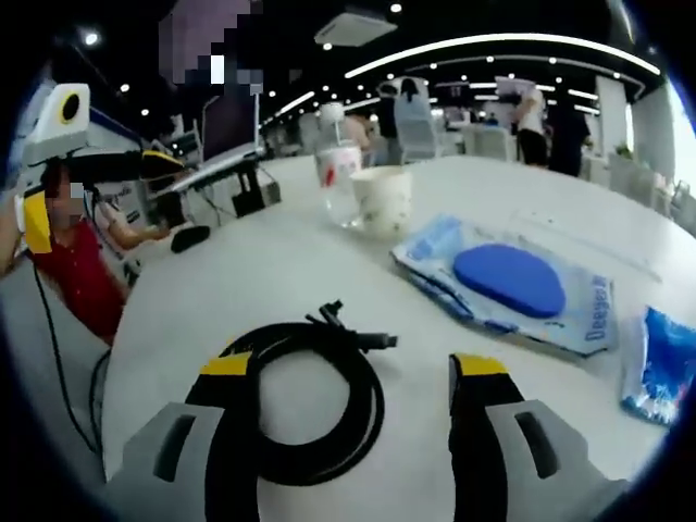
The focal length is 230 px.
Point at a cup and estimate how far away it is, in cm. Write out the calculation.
Pixel: (381, 187)
Endpoints: (358, 206), (411, 197)
Span in pixels = sqrt((411 - 358)**2 + (206 - 197)**2) = 54 px
Physical span ~ 5.9 cm
Depth = focal length * physical span / span in pixels = 230 * 5.9 / 54 = 25.1 cm
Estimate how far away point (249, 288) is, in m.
0.227
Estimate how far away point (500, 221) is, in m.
0.275
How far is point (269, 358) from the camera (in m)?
0.138
